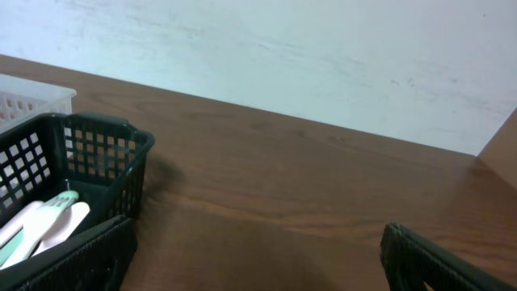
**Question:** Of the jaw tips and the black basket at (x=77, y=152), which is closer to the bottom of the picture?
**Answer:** the jaw tips

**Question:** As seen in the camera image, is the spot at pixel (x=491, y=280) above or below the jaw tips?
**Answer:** below

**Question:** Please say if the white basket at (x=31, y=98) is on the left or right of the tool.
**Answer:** left

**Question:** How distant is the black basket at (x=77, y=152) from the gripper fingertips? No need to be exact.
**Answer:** 11 in

